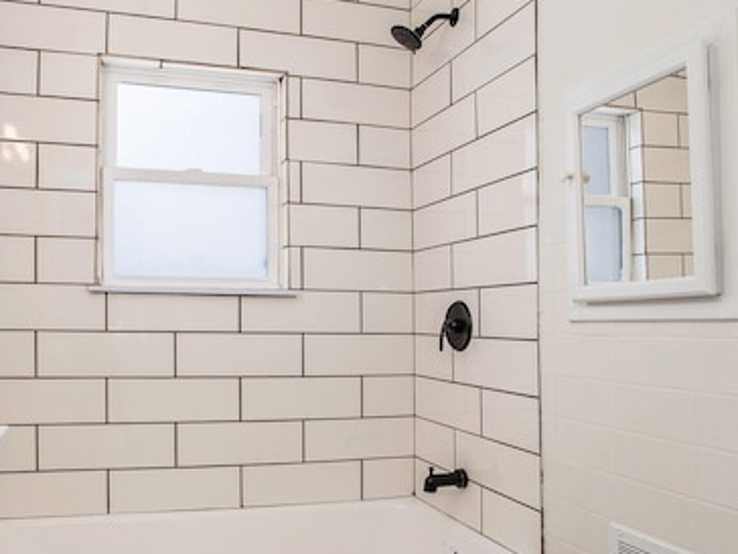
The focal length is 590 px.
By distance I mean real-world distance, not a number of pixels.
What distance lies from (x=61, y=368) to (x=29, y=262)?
15.6 inches

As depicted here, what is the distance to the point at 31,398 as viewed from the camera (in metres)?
1.91

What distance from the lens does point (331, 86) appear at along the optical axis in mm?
2455

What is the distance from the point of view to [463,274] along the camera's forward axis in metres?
2.22

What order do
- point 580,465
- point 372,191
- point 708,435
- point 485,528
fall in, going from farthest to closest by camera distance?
point 372,191 > point 485,528 > point 580,465 > point 708,435

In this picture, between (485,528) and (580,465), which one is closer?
(580,465)

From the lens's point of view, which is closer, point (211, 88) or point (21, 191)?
point (21, 191)

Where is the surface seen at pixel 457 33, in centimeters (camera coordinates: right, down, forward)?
(30, -88, 233)

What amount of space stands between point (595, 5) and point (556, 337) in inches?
35.2

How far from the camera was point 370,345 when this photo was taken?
2424mm

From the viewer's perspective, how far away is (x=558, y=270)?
184 centimetres

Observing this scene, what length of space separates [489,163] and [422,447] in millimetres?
1118

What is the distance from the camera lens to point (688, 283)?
1421mm

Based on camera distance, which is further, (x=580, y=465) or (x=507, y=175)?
(x=507, y=175)

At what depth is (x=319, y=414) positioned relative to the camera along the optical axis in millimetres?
2310

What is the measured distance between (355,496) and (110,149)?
1665 mm

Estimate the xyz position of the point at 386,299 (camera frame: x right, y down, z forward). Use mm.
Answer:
(55, 99, 2470)

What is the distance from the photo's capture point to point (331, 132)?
95.8 inches

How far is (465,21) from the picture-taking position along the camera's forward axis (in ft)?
7.50

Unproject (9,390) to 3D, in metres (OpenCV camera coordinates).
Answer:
(-1.27, 0.40, 1.88)

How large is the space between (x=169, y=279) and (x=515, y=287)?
1.24 m

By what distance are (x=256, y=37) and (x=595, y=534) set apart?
6.73ft

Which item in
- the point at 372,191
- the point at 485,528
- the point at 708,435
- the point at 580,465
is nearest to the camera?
the point at 708,435
